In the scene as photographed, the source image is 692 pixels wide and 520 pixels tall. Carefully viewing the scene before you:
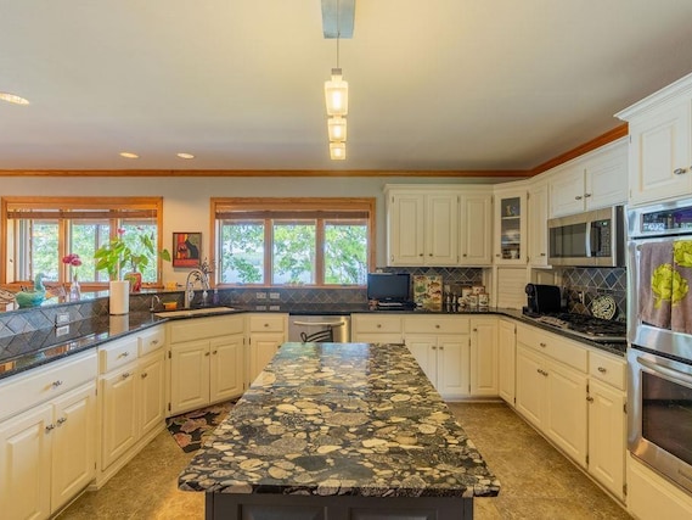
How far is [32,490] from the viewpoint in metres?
1.70

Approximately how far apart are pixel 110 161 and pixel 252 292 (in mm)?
2070

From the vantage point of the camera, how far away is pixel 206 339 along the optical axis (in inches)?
132

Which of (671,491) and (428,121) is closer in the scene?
(671,491)

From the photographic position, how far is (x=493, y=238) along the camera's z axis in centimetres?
396

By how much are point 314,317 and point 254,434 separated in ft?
8.43

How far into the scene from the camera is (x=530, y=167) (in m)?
4.15

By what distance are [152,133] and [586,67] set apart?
10.2ft

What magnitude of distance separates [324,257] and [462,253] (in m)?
1.56

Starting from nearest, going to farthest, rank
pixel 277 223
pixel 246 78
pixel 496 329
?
pixel 246 78
pixel 496 329
pixel 277 223

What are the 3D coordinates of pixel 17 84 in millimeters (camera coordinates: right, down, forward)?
(-2014, -1073, 2213)

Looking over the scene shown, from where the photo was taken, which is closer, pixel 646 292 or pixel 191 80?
pixel 646 292

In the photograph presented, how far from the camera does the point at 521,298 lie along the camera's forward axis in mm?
3814

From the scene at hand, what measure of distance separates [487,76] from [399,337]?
7.83 ft

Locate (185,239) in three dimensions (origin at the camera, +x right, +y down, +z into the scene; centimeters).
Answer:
(-189, -24, 427)

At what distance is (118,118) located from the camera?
274cm

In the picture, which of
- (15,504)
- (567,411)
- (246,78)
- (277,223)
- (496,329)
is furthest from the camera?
(277,223)

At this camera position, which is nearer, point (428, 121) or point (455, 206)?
point (428, 121)

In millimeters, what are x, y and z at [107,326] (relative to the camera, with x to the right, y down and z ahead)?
(-1684, 473, 2558)

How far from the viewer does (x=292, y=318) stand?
12.0 ft

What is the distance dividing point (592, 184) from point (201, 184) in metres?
3.89

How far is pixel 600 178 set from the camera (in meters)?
2.73

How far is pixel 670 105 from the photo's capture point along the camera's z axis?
175cm
